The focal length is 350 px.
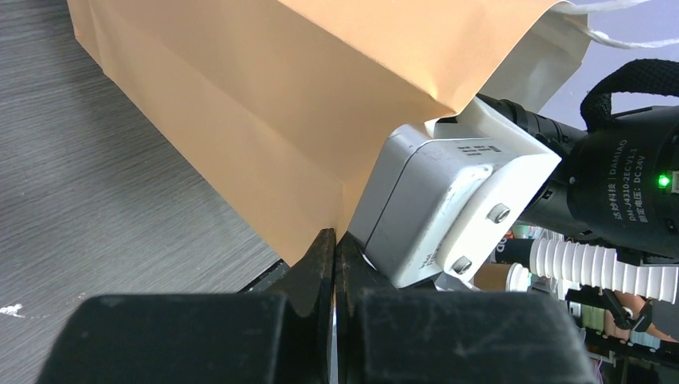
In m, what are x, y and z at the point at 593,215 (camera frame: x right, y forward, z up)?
(0.113, 0.152, -0.009)

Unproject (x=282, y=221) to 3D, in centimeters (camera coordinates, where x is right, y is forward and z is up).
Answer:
(-2.6, 16.0, -1.2)

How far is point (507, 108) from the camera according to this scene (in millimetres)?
164

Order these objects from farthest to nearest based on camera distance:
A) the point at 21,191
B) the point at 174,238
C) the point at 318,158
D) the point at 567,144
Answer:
the point at 174,238, the point at 21,191, the point at 567,144, the point at 318,158

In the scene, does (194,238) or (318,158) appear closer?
(318,158)

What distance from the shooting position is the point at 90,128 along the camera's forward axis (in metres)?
0.26

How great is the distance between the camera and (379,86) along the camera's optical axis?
0.10 metres

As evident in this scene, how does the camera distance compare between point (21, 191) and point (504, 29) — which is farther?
point (21, 191)

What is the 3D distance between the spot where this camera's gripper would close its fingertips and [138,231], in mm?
216

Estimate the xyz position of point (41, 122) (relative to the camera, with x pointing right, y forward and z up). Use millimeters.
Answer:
(-208, 239, 50)

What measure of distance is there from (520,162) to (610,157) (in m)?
0.08

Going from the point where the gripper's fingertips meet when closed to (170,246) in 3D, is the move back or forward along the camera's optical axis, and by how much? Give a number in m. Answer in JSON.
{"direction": "forward", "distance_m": 0.158}

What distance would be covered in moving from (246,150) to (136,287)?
0.697 ft

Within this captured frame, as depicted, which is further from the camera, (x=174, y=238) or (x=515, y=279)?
(x=515, y=279)

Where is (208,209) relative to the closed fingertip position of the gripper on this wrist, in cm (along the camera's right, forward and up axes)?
(-12.3, 18.2, 0.3)

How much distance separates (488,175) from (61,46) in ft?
0.98

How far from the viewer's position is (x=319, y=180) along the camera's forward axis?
0.13 m

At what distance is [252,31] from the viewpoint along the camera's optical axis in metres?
0.12

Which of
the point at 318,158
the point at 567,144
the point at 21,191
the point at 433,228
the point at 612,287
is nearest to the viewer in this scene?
the point at 433,228

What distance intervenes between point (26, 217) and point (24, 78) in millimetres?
94

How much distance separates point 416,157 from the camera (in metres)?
0.09

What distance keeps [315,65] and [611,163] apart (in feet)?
0.42

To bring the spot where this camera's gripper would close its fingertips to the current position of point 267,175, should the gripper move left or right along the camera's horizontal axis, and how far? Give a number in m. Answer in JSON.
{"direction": "left", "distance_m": 0.029}

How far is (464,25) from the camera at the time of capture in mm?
97

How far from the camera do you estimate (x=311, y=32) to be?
0.343 feet

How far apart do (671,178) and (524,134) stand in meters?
0.06

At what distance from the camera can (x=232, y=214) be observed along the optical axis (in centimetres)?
35.0
